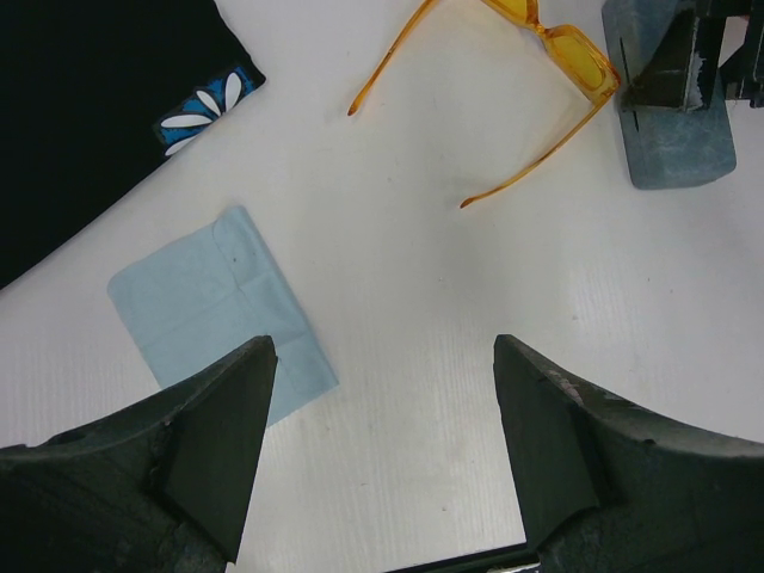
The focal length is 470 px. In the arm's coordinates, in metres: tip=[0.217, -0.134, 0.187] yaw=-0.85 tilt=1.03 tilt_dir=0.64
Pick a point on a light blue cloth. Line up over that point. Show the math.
Light blue cloth: at (210, 291)
Spot straight below the gripper: (349, 350)
Offset right in the image ~ -0.092 m
Offset up in the image ~ 0.039 m
Image right, in the arm's axes = (cos(yaw), sin(yaw)) = (cos(-0.85), sin(-0.85)) = (0.660, -0.751)
Image up, in the arm's axes = (-sin(yaw), cos(yaw)) = (0.751, 0.660)
Move = offset right * image right + offset up * image up = -0.092 * (0.660, -0.751) + 0.039 * (0.751, 0.660) = (-0.031, 0.095) m
Target = tip + move = (0.217, -0.134) + (-0.031, 0.095) = (0.186, -0.039) m
Length of the move = sqrt((-0.031)**2 + 0.095**2) = 0.100 m
Lined up already (within 0.02 m)? 0.100 >= 0.02, so no
